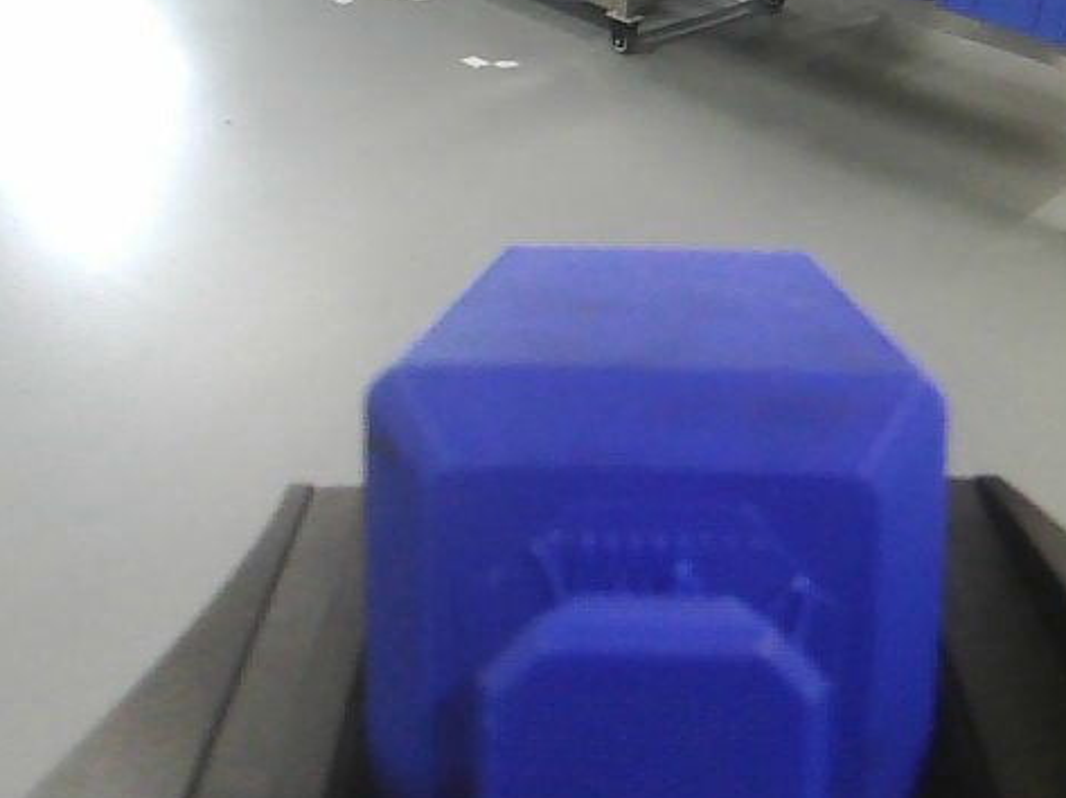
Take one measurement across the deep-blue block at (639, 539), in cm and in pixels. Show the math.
Actual size ≈ 4.2 cm
Edge pixels: (367, 537), (942, 543)
Size in pixels = √((942 − 367)² + (543 − 537)²) = 575 px
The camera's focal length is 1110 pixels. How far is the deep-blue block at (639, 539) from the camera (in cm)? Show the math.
Distance = focal length × actual size / size in pixels = 1110 × 4.2 / 575 = 8.1 cm
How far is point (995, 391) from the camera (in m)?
1.82
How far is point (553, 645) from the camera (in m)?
0.07
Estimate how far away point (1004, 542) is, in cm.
9.8
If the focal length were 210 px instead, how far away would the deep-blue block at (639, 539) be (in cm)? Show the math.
Distance = focal length × actual size / size in pixels = 210 × 4.2 / 575 = 1.5 cm
